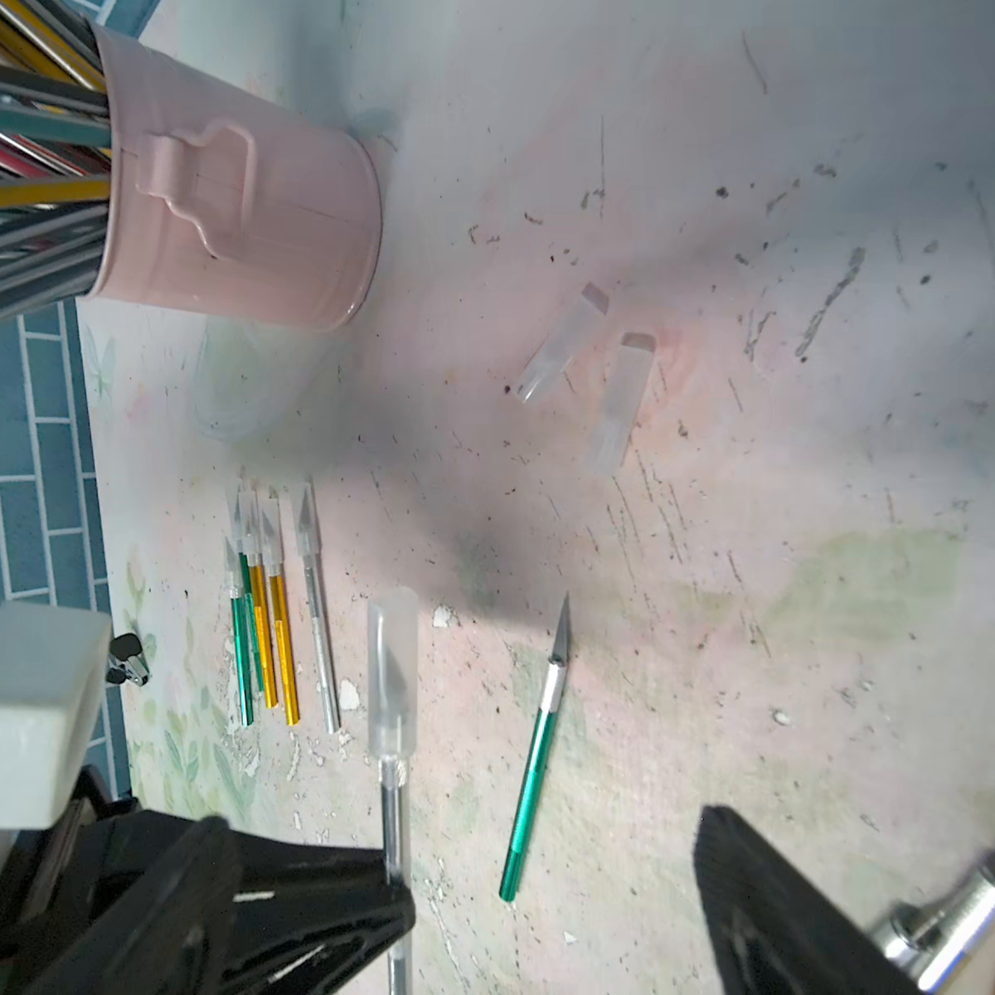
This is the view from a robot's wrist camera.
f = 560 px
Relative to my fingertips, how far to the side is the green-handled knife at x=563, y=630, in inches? Right 1.7 inches
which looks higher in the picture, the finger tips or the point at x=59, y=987 The finger tips
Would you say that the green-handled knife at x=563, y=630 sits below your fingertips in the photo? No
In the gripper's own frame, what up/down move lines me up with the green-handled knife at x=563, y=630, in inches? Down 1.9 inches
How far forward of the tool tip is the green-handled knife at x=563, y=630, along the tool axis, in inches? 4.6 inches
